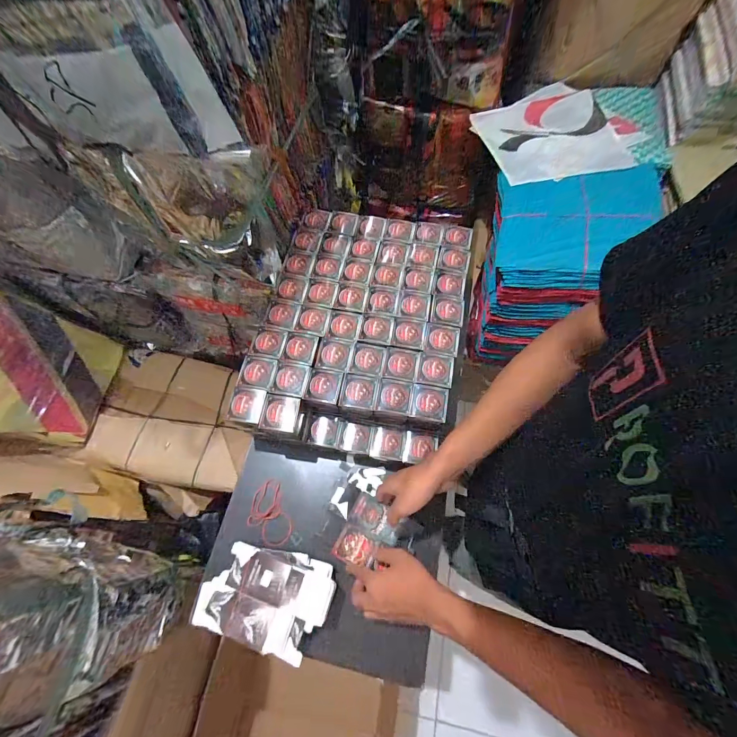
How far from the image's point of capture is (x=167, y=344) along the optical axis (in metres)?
1.169

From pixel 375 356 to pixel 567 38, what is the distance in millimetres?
1072

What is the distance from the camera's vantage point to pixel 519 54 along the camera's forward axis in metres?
0.895

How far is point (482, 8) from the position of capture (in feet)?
2.387

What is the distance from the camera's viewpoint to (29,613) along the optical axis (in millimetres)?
372

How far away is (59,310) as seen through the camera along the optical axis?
3.361 feet

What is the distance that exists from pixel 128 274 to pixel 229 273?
0.979 ft

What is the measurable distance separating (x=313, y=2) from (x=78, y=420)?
1418 millimetres

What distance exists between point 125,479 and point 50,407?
308 millimetres

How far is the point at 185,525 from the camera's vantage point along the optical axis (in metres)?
1.057

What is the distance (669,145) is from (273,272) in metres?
1.092

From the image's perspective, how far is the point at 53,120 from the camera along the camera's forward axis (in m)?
0.483

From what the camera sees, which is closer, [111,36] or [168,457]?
[111,36]

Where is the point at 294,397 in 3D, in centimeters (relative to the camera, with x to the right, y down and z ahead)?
(-12.6, 4.9, 56.8)

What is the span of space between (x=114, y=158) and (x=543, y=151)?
0.981 meters

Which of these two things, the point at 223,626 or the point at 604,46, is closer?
the point at 223,626

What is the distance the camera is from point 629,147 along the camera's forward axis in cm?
87.6

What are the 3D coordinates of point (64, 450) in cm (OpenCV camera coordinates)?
(-94.6, 25.7, 104.1)

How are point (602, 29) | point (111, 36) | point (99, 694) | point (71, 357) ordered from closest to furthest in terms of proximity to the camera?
point (111, 36) < point (99, 694) < point (602, 29) < point (71, 357)

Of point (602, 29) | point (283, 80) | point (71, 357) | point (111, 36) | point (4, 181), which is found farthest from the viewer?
point (71, 357)

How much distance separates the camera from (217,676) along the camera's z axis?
43.20 inches

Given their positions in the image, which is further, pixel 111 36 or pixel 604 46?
pixel 604 46

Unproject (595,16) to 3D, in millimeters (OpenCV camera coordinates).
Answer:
(573, -889, 844)
